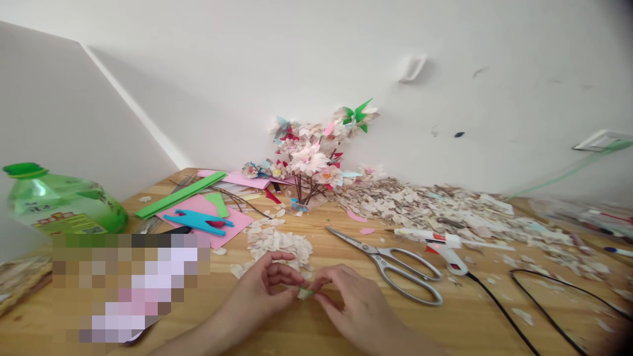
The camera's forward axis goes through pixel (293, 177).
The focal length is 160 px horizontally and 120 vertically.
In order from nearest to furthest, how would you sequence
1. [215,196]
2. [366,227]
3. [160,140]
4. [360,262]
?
[360,262]
[366,227]
[215,196]
[160,140]

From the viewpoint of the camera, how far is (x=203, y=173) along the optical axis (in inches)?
21.32

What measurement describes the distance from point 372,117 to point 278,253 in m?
0.42

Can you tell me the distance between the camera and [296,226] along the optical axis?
0.37 meters

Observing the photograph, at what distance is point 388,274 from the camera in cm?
28.3

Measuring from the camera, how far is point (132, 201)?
0.41 meters

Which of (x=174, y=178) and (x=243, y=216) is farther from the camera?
(x=174, y=178)

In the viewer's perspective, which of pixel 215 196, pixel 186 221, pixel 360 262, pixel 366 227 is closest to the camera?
pixel 360 262

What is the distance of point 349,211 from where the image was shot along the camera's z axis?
439mm

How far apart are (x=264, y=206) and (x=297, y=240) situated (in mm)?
147

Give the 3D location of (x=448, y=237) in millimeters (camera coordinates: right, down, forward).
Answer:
(277, 142, 281)

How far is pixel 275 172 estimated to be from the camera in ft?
1.68

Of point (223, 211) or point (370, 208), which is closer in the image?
point (223, 211)

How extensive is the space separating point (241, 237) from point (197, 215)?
119mm

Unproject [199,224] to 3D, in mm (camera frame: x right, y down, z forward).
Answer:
(-202, 132, 335)

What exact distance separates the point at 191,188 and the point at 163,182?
131mm

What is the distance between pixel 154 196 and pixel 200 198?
13.5 cm

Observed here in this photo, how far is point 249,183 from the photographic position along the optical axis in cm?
50.0

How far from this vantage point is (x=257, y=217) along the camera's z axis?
0.39 m

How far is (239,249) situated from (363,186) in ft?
1.50

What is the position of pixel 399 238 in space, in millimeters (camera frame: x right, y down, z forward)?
(232, 176, 346)

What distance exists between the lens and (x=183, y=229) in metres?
0.34

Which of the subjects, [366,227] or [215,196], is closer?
[366,227]
